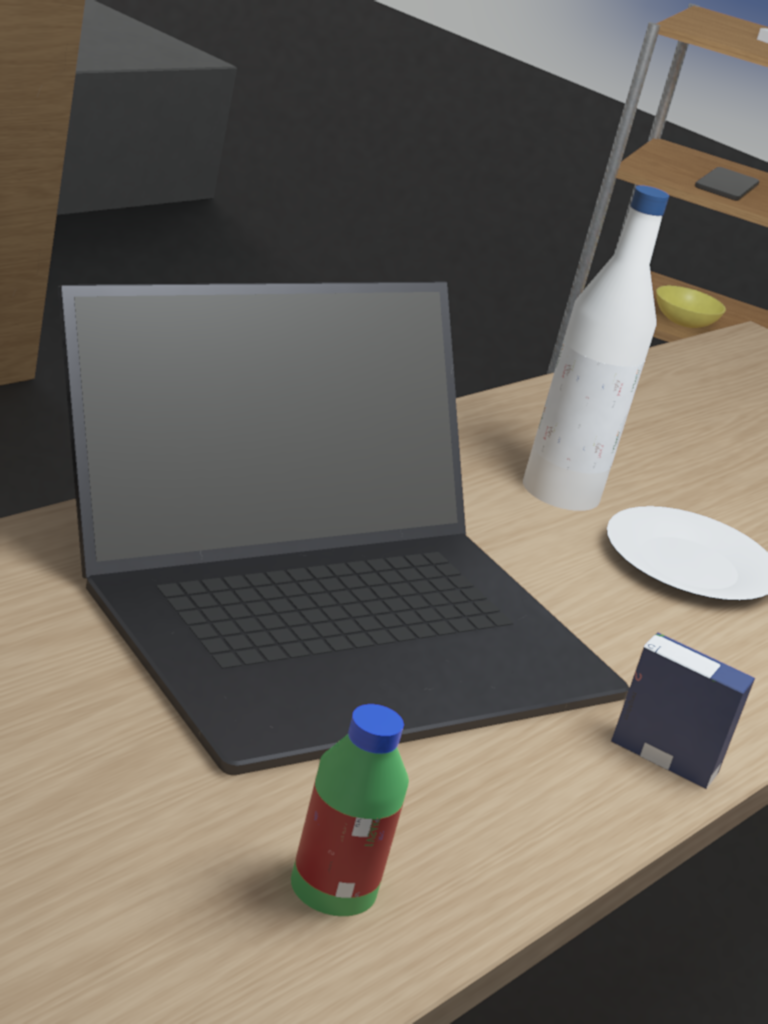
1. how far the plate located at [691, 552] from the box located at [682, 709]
Best guess: 0.36 metres.
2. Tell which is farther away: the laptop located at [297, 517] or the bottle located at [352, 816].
The laptop sits farther back.
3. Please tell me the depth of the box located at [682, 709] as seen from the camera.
About 1.20 metres from the camera.
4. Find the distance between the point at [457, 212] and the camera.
I'd say 4.60 metres.
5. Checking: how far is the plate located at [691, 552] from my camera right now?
Approximately 1.53 metres.
